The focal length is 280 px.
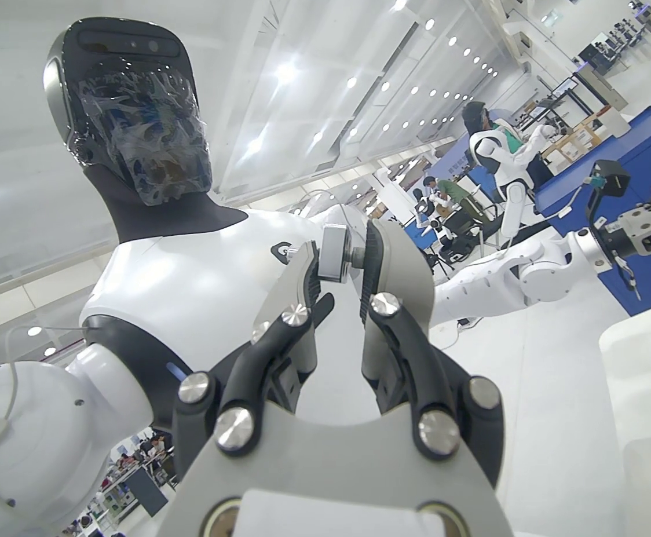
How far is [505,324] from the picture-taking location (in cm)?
249.3

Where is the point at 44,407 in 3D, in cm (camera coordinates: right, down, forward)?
(-22.1, 11.1, 21.3)

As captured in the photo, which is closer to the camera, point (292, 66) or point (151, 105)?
point (151, 105)

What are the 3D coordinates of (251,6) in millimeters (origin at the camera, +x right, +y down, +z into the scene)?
(-817, -2883, 2707)

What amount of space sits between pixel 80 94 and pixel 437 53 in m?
7.525

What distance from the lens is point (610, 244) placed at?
1.280 feet

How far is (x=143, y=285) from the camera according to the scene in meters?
0.278

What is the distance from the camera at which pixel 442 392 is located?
67 mm

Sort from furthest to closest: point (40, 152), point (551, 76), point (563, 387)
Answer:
point (551, 76) → point (40, 152) → point (563, 387)

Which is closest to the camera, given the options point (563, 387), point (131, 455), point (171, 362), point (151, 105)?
point (171, 362)

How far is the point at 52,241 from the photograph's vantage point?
3324 mm

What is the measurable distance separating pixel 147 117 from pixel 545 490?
1.903 meters

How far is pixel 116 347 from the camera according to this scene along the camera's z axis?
25.6 centimetres

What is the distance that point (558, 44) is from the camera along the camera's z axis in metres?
5.432

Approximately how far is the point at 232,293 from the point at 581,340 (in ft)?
7.805

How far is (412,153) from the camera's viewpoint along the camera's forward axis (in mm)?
6521

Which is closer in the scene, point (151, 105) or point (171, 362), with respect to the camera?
point (171, 362)

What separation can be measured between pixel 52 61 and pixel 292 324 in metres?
0.413

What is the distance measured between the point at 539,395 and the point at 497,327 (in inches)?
38.20

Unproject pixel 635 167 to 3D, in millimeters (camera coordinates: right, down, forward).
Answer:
(1262, -403, 987)

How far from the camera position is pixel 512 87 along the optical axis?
606.2 centimetres

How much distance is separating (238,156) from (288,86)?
1392 millimetres

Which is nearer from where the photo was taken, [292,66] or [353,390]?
[353,390]
